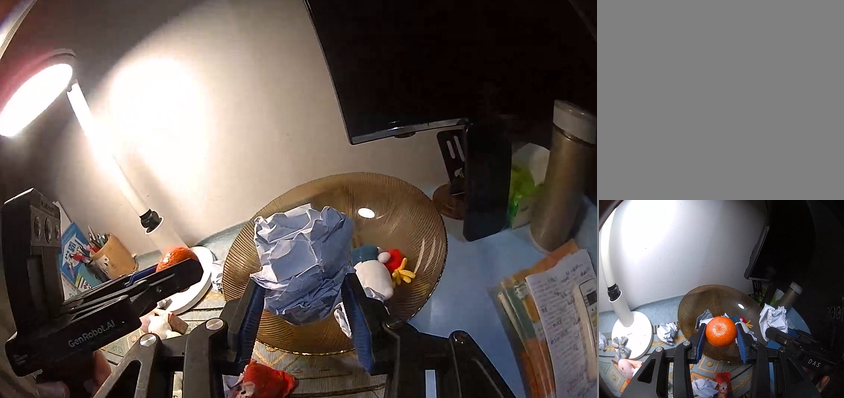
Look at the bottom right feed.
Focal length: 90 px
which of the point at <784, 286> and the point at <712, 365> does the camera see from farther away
The point at <784, 286>

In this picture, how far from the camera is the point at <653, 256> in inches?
6.9 in

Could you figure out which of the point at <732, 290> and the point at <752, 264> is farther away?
The point at <732, 290>

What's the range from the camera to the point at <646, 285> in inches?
8.4 in

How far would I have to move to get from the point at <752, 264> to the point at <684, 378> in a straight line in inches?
10.2 in

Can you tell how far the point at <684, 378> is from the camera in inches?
1.6 in

